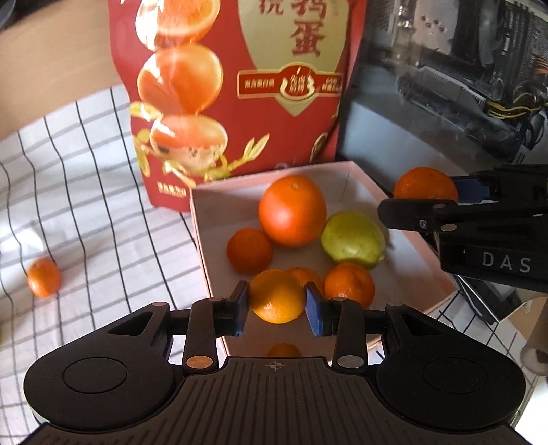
**Question:** Please verify whether the lens is less than 7 inches from the surface at (86, 151). Reply YES or NO.
**Answer:** NO

**Question:** Please verify whether the lens is less than 3 inches from the surface at (138, 44). Reply YES or NO.
**Answer:** NO

**Question:** Please verify whether the lens is less than 5 inches from the surface at (352, 186). Reply YES or NO.
**Answer:** NO

**Question:** Please verify whether the lens is less than 4 inches from the surface at (305, 44). Reply YES or NO.
**Answer:** NO

**Question:** Please verify whether the lens is less than 4 inches from the surface at (306, 53). Reply YES or NO.
**Answer:** NO

**Question:** Please verify whether the lens is less than 20 inches from the surface at (174, 91). Reply YES or NO.
**Answer:** YES

**Question:** Give the 3D distance separating the surface at (174, 91) and the surface at (86, 151).
**Answer:** I'd say 6.3 inches.

**Question:** depth from camera for the surface at (170, 253)
**Answer:** That's 10.6 inches.

